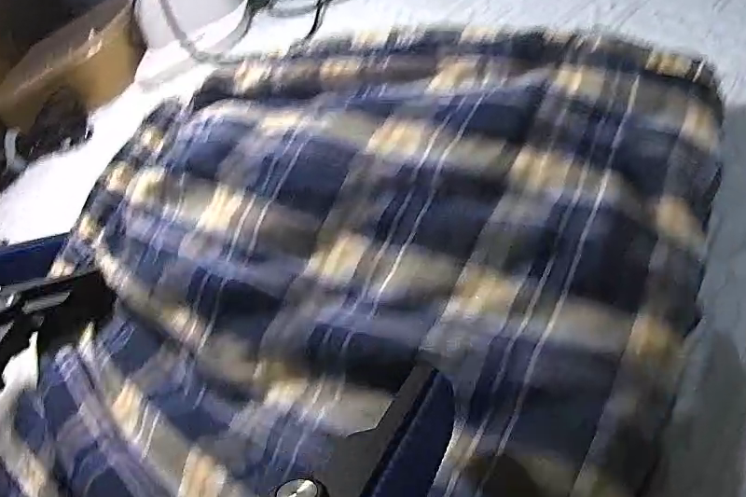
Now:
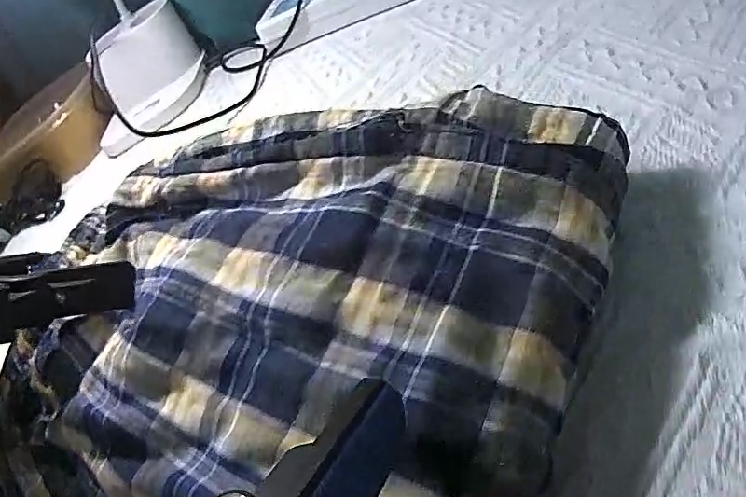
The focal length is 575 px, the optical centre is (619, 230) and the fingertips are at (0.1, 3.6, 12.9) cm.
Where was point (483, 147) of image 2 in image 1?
[616, 69]
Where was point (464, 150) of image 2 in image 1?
[599, 70]
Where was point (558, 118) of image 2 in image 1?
[671, 55]
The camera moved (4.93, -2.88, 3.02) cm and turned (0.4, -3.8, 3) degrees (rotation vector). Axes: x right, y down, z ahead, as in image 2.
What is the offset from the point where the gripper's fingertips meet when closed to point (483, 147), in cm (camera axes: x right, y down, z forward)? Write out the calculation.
In image 1: (616, 69)
Lens distortion: small
With the camera's turn undone = (616, 69) rotated by (-0.4, 3.8, -3) degrees = (646, 72)
Parallax in x = 646 − 483 = 163 px
Pixels from centre = 646 − 619 = 27 px
Depth = (focal length × move right − pixels from centre × move ahead) / parallax = (575 × 4.93 − 27 × 3.02) / 163 = (2834.75 − 81.54) / 163 = 2753.21 / 163 = 16.9 cm
Right of the camera = (x − centre x) × depth / focal length = (483 − 619) × 16.9 / 575 = -4.0 cm
Down from the camera = (y − centre y) × depth / focal length = (147 − 230) × 16.9 / 575 = -2.4 cm
From the fingertips = (right, down, depth) − fingertips = (-4.0, -2.4, 16.9) − (0.1, 3.6, 12.9) = (-4.1, -6.0, 4.0) cm
Between the fingers? no
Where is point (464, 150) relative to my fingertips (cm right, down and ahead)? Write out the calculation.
In image 1: (599, 70)
Lens distortion: small
With the camera's turn undone = (599, 70) rotated by (-0.4, 3.8, -3) degrees = (629, 75)
Parallax in x = 629 − 464 = 165 px
Pixels from centre = 629 − 619 = 10 px
Depth = (focal length × move right − pixels from centre × move ahead) / parallax = (575 × 4.93 − 10 × 3.02) / 165 = (2834.75 − 30.2) / 165 = 2804.55 / 165 = 17.0 cm
Right of the camera = (x − centre x) × depth / focal length = (464 − 619) × 17.0 / 575 = -4.6 cm
Down from the camera = (y − centre y) × depth / focal length = (150 − 230) × 17.0 / 575 = -2.4 cm
From the fingertips = (right, down, depth) − fingertips = (-4.6, -2.4, 17.0) − (0.1, 3.6, 12.9) = (-4.7, -6.0, 4.1) cm
Between the fingers? no
